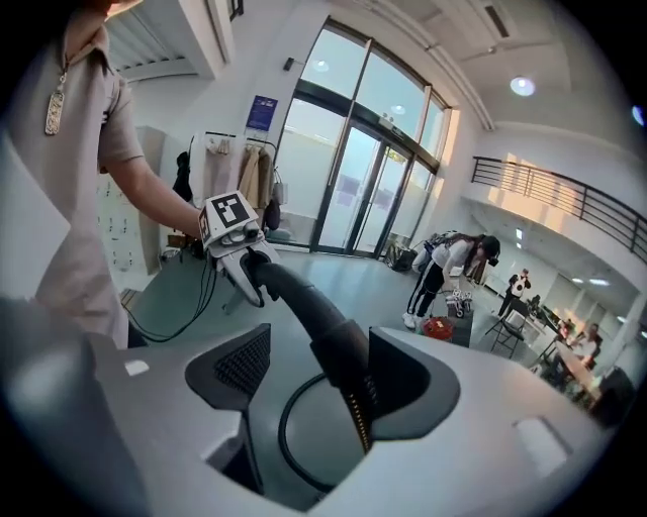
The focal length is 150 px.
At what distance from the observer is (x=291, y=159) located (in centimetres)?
210.4

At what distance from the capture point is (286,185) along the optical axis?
178.3 cm

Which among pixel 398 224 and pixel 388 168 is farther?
pixel 398 224

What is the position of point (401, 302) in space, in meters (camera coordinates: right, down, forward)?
(1.220, 0.754, 2.053)

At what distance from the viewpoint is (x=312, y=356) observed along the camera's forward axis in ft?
3.36

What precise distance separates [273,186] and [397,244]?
2931 mm

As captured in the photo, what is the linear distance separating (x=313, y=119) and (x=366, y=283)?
268.7 centimetres

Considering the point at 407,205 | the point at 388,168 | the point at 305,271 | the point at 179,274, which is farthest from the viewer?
the point at 407,205

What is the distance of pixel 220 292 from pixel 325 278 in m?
1.33

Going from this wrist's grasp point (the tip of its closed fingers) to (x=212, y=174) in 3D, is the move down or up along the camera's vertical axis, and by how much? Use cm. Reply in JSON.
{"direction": "up", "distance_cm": 99.8}

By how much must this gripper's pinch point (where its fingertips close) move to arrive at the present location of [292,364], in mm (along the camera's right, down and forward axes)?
(-183, 739, 822)

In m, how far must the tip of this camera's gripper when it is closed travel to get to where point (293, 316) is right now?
1.39

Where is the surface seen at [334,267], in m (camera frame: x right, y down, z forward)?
(0.245, 0.260, 2.572)

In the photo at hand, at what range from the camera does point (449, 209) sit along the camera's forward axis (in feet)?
10.62

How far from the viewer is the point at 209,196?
5.339 ft

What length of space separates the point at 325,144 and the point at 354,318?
8.214ft

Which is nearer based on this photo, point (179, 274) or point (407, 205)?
point (179, 274)

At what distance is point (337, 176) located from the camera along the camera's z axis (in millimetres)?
2411

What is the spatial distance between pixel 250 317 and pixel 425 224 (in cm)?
399.0

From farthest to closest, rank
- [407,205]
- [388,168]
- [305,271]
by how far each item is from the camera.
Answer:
[407,205], [388,168], [305,271]

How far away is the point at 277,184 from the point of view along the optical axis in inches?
66.99

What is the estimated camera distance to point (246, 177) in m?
1.38

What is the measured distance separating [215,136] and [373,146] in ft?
8.12

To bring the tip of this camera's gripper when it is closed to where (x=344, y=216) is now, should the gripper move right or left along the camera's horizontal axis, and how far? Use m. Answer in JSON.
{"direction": "right", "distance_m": 0.471}

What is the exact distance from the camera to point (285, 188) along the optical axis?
1777mm

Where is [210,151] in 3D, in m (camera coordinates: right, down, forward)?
(-1.224, -1.125, 1.323)

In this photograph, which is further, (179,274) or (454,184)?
(454,184)
